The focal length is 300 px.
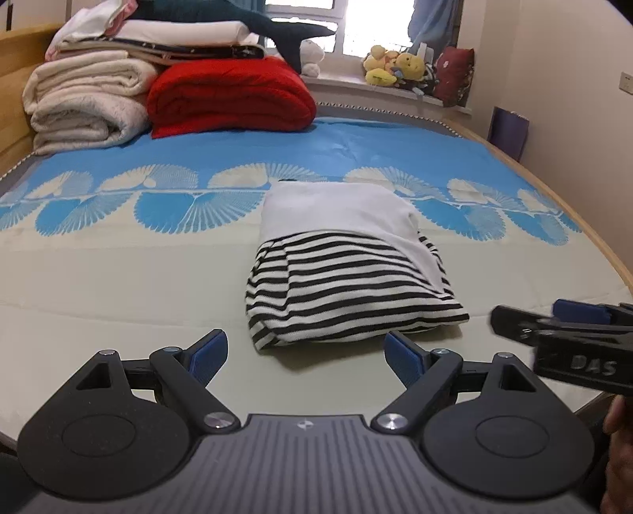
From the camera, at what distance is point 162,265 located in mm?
401

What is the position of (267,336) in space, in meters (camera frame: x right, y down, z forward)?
(-0.041, 0.075, 0.293)

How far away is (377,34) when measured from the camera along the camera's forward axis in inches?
67.38

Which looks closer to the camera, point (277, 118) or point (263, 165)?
point (263, 165)

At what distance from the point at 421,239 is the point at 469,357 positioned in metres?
0.193

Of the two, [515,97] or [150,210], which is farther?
[515,97]

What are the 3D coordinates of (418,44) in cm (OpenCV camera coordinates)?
(73.7, -144.8, 143.9)

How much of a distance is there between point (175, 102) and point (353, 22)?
1.756m

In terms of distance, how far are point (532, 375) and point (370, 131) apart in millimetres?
1088

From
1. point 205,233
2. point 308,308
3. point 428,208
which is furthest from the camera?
point 428,208

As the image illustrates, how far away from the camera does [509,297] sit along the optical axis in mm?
411

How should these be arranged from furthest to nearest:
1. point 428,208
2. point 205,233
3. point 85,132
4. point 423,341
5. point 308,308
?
1. point 85,132
2. point 428,208
3. point 205,233
4. point 423,341
5. point 308,308

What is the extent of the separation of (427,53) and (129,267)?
204.4 centimetres

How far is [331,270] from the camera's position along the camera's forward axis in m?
0.320

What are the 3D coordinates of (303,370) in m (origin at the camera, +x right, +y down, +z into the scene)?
(-0.005, 0.115, 0.303)

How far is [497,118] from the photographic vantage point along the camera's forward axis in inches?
45.19

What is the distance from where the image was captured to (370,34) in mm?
1717

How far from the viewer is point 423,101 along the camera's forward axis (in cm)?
131.0

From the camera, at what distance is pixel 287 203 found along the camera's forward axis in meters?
0.402

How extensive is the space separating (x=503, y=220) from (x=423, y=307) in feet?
1.639

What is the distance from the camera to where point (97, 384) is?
0.071 m

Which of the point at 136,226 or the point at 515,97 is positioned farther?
the point at 515,97

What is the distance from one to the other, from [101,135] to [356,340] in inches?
40.17
